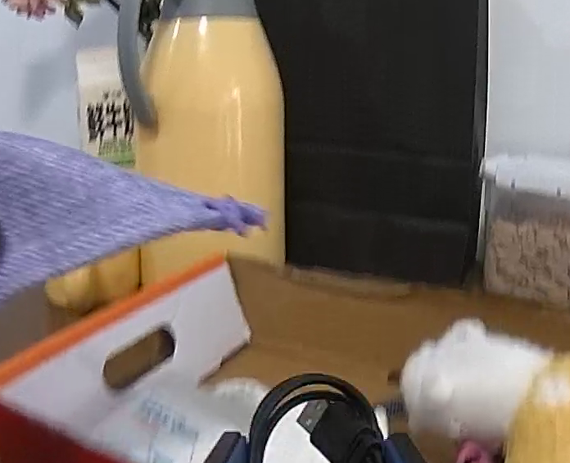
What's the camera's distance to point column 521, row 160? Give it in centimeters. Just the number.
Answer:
58.8
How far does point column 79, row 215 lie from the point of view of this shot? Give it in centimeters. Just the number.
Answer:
17.1
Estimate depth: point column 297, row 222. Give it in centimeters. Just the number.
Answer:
65.4
